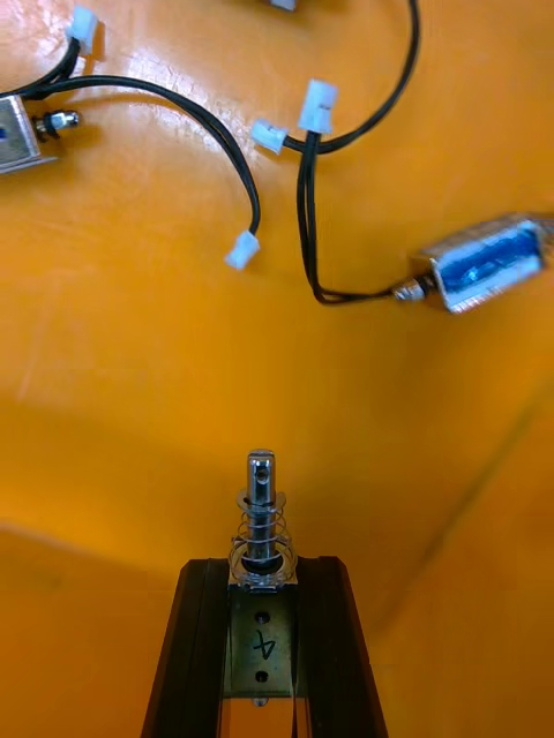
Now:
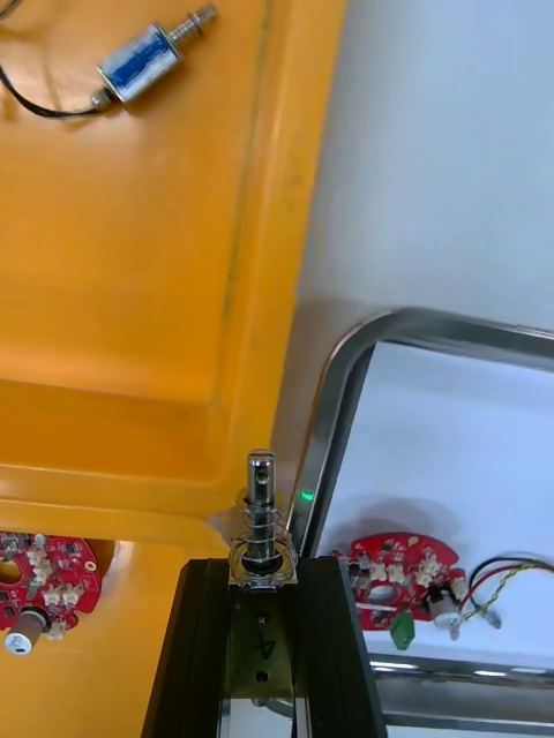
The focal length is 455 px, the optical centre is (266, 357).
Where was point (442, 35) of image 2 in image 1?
out of view
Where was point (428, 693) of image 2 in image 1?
out of view
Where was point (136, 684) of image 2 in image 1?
out of view
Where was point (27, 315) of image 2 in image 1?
[178, 501]
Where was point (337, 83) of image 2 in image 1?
out of view
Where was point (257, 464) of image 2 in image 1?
moved
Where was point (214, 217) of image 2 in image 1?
[470, 447]
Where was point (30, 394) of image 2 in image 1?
[154, 600]
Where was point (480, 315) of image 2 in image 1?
out of view
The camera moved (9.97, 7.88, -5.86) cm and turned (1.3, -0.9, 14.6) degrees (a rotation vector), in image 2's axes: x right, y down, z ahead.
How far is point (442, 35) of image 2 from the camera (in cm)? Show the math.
Match in image 1: out of view, so can't triangulate
Depth ≈ 19.3 cm
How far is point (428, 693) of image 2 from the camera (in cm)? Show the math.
Match in image 1: out of view, so can't triangulate
Depth ≈ 29.0 cm
